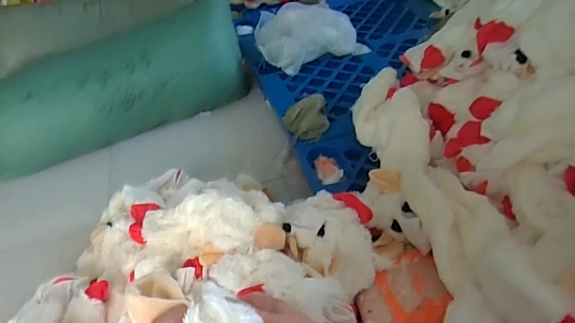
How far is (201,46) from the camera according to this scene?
1707mm

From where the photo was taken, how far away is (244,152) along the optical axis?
1573mm

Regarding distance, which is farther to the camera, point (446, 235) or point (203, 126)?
point (203, 126)

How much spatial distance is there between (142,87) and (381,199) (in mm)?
1015

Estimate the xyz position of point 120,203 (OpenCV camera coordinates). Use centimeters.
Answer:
(-47.5, 12.0, 119.4)

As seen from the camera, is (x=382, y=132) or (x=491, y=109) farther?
(x=382, y=132)

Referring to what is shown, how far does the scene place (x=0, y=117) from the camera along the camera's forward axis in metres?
1.41

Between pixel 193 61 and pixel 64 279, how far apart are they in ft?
3.23

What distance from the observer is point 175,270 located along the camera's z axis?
37.46 inches

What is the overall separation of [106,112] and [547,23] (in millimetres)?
1424

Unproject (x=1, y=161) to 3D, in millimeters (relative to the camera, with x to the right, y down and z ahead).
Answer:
(-1012, -1, 1485)

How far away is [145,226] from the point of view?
101.7 cm

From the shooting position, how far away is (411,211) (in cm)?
100.6

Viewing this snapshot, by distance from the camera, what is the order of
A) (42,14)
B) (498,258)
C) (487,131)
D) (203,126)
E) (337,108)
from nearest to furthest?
1. (498,258)
2. (487,131)
3. (337,108)
4. (203,126)
5. (42,14)

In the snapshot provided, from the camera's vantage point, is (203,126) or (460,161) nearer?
(460,161)

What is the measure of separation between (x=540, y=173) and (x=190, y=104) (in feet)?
4.35

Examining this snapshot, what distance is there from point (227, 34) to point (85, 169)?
79.3 cm

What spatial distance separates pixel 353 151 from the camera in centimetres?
135.1

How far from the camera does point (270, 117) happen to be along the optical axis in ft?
5.77

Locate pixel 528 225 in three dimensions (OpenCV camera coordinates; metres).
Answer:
(0.540, 0.143, 0.941)

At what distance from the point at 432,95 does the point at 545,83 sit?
40.8 centimetres

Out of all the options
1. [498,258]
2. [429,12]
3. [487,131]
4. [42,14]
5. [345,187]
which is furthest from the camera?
[429,12]

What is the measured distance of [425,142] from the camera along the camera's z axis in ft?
3.81
